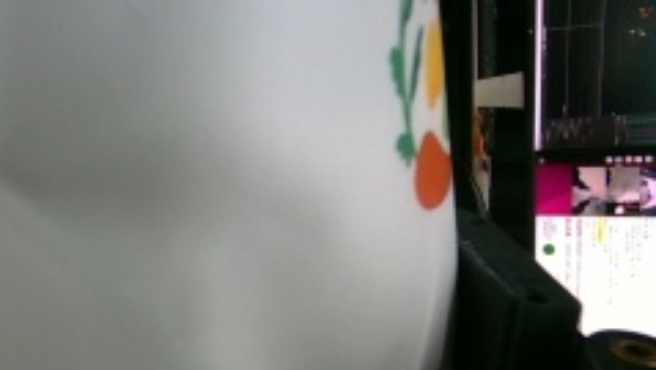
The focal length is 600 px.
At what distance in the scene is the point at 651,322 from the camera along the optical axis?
1615 mm

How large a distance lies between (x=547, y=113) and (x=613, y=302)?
52.3 centimetres

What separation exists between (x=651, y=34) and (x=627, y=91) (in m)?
0.142

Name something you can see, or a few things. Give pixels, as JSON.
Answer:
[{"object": "white film", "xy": [59, 185]}]

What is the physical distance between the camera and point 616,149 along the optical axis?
1.597 m

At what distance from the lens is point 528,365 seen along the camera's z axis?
0.249 ft

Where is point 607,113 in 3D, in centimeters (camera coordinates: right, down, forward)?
(69.3, -17.6, 159.0)

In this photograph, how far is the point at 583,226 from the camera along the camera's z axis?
64.16 inches

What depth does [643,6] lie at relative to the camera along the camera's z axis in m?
1.548

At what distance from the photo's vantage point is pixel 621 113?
158.2 cm

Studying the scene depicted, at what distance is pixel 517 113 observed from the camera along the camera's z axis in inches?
65.00

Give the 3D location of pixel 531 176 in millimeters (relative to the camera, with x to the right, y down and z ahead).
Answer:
(535, -19, 1667)

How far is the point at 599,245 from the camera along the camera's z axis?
1.624 metres

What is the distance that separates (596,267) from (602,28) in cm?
60.4
